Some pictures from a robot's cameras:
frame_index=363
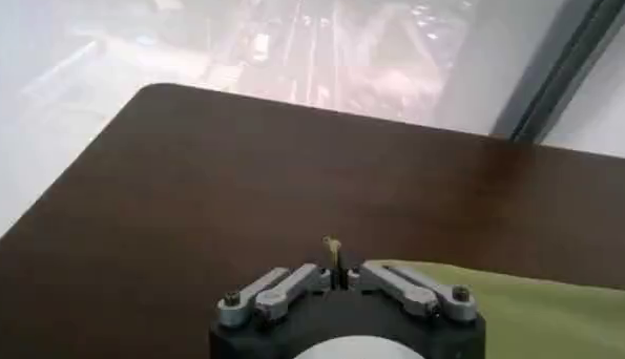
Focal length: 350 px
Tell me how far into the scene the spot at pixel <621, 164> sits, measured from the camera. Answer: 406 mm
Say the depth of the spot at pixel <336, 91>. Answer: 557 mm
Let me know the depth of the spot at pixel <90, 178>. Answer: 270 mm
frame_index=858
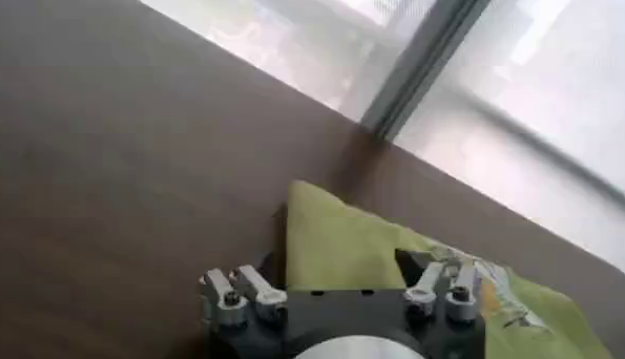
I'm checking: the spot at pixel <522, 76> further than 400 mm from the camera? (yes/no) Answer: Yes
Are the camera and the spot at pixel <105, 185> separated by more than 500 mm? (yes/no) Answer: No
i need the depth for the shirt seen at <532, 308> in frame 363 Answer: 232 mm
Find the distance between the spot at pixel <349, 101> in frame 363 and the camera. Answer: 566 mm
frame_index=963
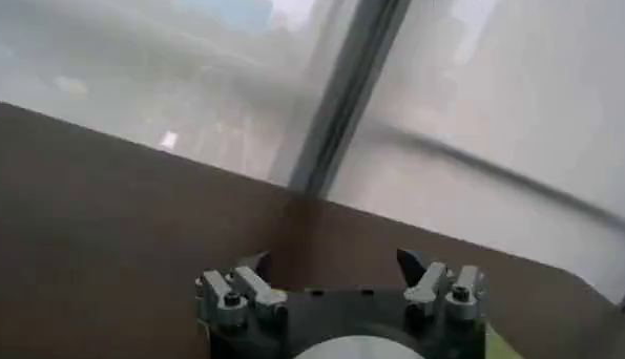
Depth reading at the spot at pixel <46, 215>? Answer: 346 mm
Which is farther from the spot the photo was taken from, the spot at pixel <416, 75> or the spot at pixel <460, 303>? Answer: The spot at pixel <416, 75>
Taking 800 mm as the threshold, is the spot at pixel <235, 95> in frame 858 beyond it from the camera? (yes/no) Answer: No
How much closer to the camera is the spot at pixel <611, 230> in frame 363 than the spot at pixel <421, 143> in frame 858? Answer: 568 mm
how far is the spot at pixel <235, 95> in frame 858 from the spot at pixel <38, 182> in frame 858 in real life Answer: 274 mm
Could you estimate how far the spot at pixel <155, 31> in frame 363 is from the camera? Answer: 511 mm
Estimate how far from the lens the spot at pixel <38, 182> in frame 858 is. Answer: 192 mm
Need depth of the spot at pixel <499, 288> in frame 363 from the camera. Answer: 239 mm
